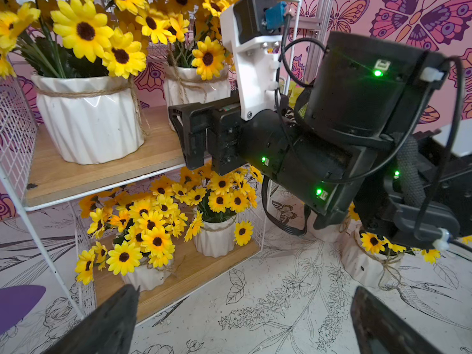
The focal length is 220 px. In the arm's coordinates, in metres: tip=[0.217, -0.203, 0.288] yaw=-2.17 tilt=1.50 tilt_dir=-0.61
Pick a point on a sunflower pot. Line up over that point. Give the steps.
Sunflower pot: pixel (89, 111)
Spot straight below the gripper: below the image
Offset right in the image ≈ -0.148 m
Offset up in the image ≈ 0.149 m
Image right, in the arm's axes = (cos(yaw), sin(yaw)) = (cos(-2.17), sin(-2.17)) = (-0.564, -0.826)
Image up, in the arm's axes = (-sin(yaw), cos(yaw)) = (0.826, -0.564)
Move = offset right × image right + offset up × image up = -0.148 × (-0.564, -0.826) + 0.149 × (0.826, -0.564) = (0.207, 0.038) m
Target = tip + move = (0.217, -0.203) + (0.207, 0.038) = (0.424, -0.165) m
Length of the move = √(0.207² + 0.038²) = 0.210 m
Lined up already (within 0.02 m)? 0.210 ≥ 0.02, so no
